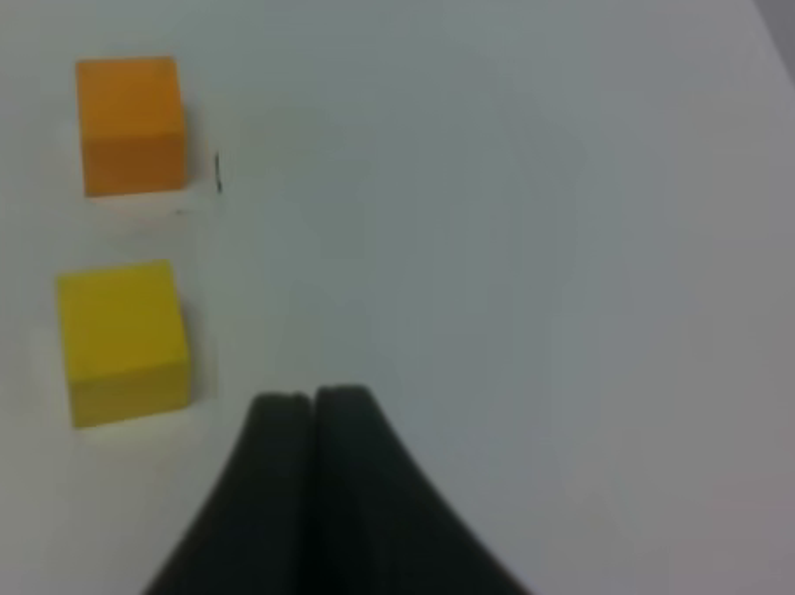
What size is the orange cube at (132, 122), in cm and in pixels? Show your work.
Actual size ≈ 5.6 cm
Endpoints: (128, 59), (137, 193)
Size in pixels = sqrt((137 - 128)^2 + (193 - 59)^2) = 134 px
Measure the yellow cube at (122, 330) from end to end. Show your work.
Actual size ≈ 5.4 cm
Endpoints: (114, 268), (135, 417)
Size in pixels = sqrt((135 - 114)^2 + (417 - 268)^2) = 150 px
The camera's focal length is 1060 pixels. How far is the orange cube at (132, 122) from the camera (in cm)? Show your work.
Depth = focal length * actual size / size in pixels = 1060 * 5.6 / 134 = 44.3 cm
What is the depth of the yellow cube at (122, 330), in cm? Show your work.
Depth = focal length * actual size / size in pixels = 1060 * 5.4 / 150 = 38.2 cm
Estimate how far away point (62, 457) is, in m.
0.375
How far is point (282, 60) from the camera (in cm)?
50.8
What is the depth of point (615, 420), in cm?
40.9
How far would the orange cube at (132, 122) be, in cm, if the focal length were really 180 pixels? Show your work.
Depth = focal length * actual size / size in pixels = 180 * 5.6 / 134 = 7.5 cm
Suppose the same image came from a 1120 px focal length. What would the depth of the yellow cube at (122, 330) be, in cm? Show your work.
Depth = focal length * actual size / size in pixels = 1120 * 5.4 / 150 = 40.3 cm
